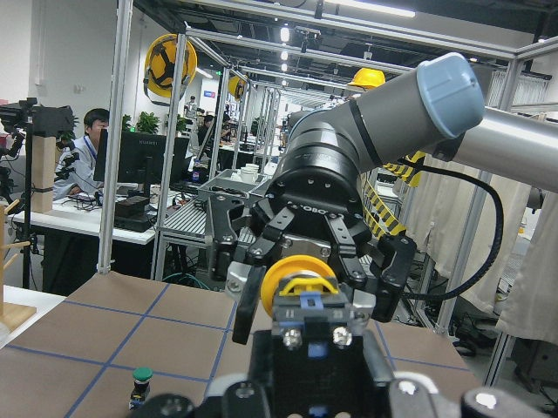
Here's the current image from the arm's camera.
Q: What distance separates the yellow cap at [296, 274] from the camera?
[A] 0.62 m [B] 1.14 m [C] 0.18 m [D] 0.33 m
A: C
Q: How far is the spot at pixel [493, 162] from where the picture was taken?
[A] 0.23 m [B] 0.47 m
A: B
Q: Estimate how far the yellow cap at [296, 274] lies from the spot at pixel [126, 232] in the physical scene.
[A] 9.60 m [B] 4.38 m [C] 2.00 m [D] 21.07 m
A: C
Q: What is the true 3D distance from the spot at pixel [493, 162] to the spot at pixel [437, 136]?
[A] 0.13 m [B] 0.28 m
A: A
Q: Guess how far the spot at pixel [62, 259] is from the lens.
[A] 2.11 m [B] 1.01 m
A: A
